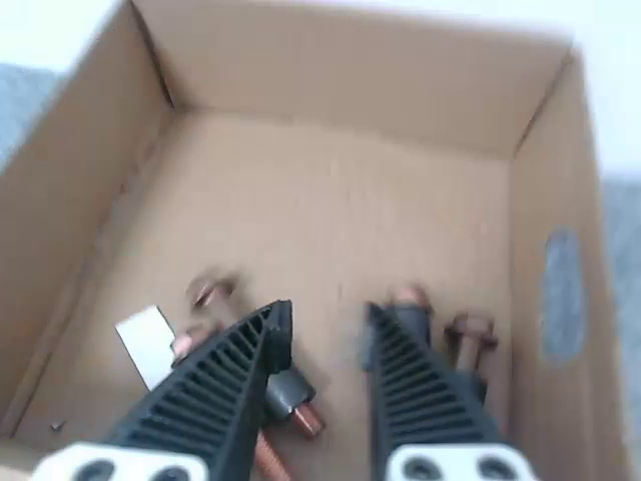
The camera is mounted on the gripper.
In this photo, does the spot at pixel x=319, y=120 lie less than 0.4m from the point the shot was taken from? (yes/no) Yes.
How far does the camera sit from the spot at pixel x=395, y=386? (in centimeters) About 10cm.
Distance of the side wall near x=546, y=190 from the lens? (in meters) About 0.19m.
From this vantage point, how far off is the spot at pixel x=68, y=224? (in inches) About 7in.
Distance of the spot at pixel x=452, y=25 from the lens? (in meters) About 0.19m.
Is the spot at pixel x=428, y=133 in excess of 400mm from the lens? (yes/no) No.
